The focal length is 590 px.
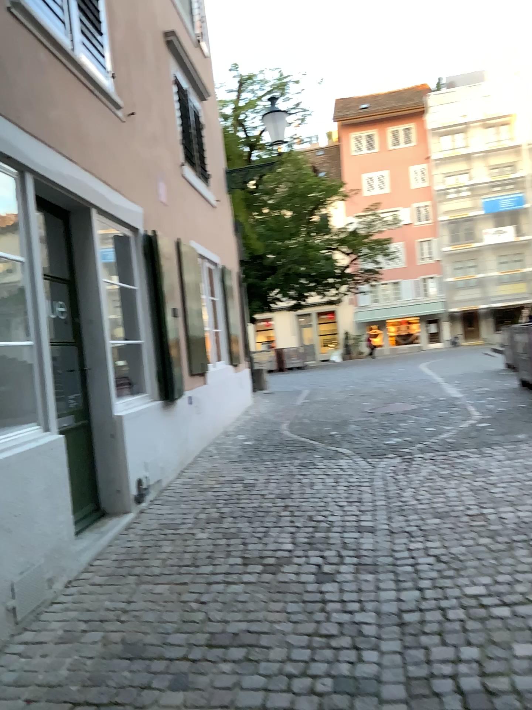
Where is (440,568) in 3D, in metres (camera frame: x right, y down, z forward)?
(0.89, 1.13, 3.02)

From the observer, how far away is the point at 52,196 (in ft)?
12.4

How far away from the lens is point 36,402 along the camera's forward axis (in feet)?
10.7

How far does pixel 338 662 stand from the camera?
2.28m

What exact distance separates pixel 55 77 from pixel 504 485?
400 cm

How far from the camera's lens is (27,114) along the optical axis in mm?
3357

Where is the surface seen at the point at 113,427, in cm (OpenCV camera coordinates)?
(-108, 57, 426)

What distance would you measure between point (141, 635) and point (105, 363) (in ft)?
6.94

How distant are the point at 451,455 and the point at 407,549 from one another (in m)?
1.72

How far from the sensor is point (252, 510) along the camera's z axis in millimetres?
4242

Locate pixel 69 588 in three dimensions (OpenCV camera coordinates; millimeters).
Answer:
(-1035, 1273, 3143)

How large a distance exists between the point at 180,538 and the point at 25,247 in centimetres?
201

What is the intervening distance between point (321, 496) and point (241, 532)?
85 cm

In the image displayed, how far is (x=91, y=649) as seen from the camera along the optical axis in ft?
8.39

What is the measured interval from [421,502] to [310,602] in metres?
1.47

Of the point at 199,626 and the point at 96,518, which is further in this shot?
the point at 96,518

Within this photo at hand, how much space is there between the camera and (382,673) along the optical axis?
2186 mm

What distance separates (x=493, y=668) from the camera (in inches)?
84.1

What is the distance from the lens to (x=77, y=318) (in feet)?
13.8

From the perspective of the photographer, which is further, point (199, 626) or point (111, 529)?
point (111, 529)
